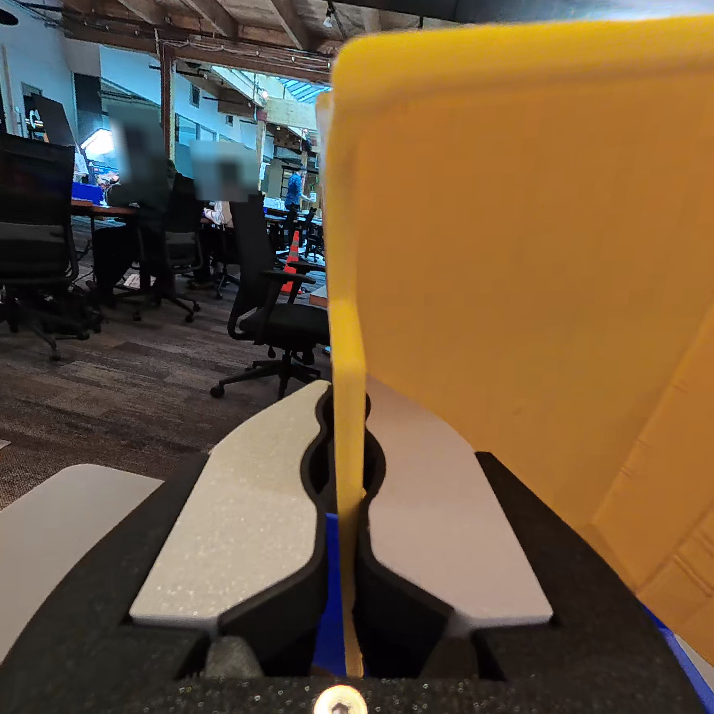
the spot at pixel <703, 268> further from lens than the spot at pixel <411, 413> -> Yes.
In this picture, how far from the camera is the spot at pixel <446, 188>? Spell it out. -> Sixteen centimetres.
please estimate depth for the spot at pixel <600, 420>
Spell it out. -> Twenty-one centimetres.
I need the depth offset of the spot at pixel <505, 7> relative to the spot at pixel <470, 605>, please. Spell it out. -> Three hundred forty-two centimetres.
